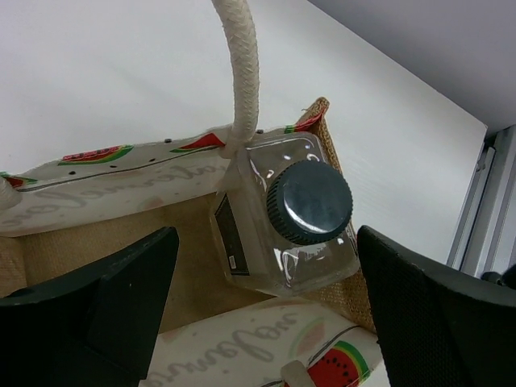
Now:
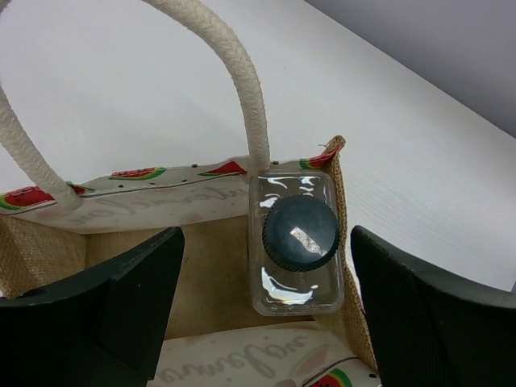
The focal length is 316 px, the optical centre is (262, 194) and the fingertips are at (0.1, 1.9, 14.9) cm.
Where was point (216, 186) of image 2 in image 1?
[184, 164]
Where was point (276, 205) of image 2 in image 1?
[282, 174]
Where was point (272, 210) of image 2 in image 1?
[280, 181]
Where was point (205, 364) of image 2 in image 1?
[194, 360]
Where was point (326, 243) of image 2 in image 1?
[341, 211]
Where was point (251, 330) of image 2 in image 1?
[233, 314]
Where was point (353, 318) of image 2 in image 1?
[357, 285]
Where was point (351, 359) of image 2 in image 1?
[353, 329]
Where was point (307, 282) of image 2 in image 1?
[317, 255]
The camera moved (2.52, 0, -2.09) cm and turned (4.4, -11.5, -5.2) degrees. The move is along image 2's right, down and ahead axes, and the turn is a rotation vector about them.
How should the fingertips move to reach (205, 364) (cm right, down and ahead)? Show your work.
Same point in image 1: (194, 360)
Lens distortion: small
Without the rotation = (194, 360) rotated by (-4.4, 11.5, 5.2) degrees = (241, 383)
Shift in x = 241 − 205 = 36 px
Pixels from centre = 241 − 262 = -21 px
Depth = (focal length × move right − pixels from centre × move ahead) / shift = (316 × 2.52 − (-21) × (-2.09)) / 36 = (796.32 − 43.89) / 36 = 752.43 / 36 = 20.9 cm
Right of the camera ≈ -3.8 cm
Down from the camera ≈ 11.4 cm
From the fingertips = (right, down, depth) − fingertips = (-3.8, 11.4, 20.9) − (0.1, 1.9, 14.9) = (-3.9, 9.5, 6.0) cm
Between the fingers? no
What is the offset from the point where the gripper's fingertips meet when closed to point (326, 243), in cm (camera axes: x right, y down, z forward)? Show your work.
Same point in image 1: (341, 211)
Lens distortion: small
Without the rotation = (341, 211) rotated by (-4.4, 11.5, 5.2) degrees = (411, 248)
Shift in x = 411 − 326 = 85 px
Pixels from centre = 411 − 262 = 149 px
Depth = (focal length × move right − pixels from centre × move ahead) / shift = (316 × 2.52 − 149 × (-2.09)) / 85 = (796.32 − (-311.41)) / 85 = 1107.73 / 85 = 13.0 cm
Right of the camera = (x − centre x) × depth / focal length = (326 − 262) × 13.0 / 316 = 2.6 cm
Down from the camera = (y − centre y) × depth / focal length = (243 − 194) × 13.0 / 316 = 2.0 cm
From the fingertips = (right, down, depth) − fingertips = (2.6, 2.0, 13.0) − (0.1, 1.9, 14.9) = (2.5, 0.1, -1.9) cm
Between the fingers? maybe
